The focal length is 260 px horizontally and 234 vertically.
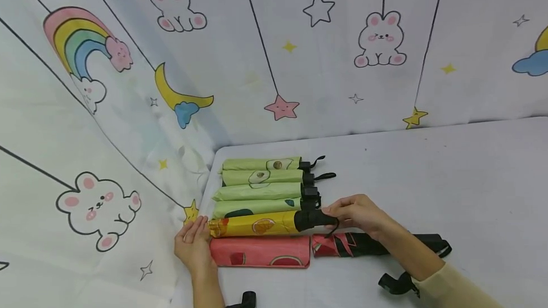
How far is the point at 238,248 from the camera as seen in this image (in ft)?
2.024

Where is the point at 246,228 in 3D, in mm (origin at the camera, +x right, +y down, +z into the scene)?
(-61, 185, 605)

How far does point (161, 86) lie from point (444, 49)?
0.684m

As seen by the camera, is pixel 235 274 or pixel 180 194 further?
pixel 180 194

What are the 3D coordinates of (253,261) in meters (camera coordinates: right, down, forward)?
(-0.045, 0.268, 0.605)

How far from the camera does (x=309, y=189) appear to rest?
2.248 ft

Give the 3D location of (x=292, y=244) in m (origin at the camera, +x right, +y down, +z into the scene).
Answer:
(0.041, 0.221, 0.586)

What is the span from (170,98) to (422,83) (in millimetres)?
659

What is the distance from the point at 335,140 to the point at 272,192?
295 millimetres

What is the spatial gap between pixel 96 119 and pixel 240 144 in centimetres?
50.0

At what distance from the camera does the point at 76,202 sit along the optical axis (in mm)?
398

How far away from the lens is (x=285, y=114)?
779 mm

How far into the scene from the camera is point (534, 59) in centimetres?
57.9

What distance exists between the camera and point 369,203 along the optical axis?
516mm

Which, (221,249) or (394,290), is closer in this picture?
(394,290)

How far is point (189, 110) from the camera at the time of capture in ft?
2.573

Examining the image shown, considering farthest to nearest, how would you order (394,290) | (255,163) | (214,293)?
(255,163) > (214,293) > (394,290)

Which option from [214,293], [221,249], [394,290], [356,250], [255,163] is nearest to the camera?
[394,290]

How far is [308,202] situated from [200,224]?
27.1cm

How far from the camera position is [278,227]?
57.4cm

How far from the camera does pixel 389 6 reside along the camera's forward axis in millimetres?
502

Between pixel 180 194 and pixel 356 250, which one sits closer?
pixel 356 250

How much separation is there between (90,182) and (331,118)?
1.966ft
